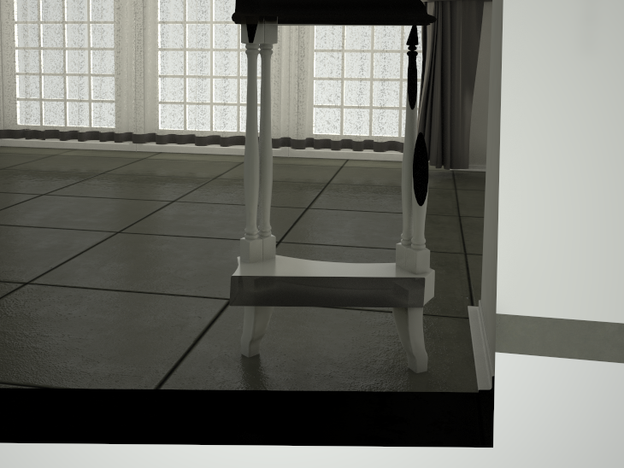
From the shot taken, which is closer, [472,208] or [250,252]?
[250,252]

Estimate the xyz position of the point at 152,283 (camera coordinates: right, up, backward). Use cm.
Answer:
(-44, -14, -212)

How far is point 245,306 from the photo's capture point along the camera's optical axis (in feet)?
4.86

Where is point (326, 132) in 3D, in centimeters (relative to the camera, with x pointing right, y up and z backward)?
(8, 58, -429)

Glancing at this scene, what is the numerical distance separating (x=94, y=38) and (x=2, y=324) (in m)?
3.02

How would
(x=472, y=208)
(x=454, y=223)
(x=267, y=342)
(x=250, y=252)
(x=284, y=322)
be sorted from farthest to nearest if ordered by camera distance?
(x=472, y=208), (x=454, y=223), (x=284, y=322), (x=267, y=342), (x=250, y=252)

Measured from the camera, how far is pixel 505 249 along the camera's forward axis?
191 cm

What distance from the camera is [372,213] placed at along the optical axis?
3.07 meters

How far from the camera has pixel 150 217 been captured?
2928 mm

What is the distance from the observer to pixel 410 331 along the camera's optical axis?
154 cm

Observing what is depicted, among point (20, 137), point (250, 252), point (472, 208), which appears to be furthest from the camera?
point (20, 137)

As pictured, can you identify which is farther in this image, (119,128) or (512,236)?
(119,128)

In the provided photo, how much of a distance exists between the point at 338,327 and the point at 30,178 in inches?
96.8

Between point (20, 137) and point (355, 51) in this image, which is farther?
point (20, 137)

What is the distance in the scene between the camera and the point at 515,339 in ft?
6.41

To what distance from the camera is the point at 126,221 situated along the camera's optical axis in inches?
112

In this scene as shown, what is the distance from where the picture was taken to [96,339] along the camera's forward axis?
171 centimetres

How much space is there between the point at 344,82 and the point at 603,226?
2495mm

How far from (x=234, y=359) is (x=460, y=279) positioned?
0.85 meters

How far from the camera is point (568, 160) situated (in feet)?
6.01

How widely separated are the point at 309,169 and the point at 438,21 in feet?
3.48

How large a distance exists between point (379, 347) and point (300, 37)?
276cm

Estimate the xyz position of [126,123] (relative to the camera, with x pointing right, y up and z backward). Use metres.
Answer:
(-1.12, 0.66, -4.48)
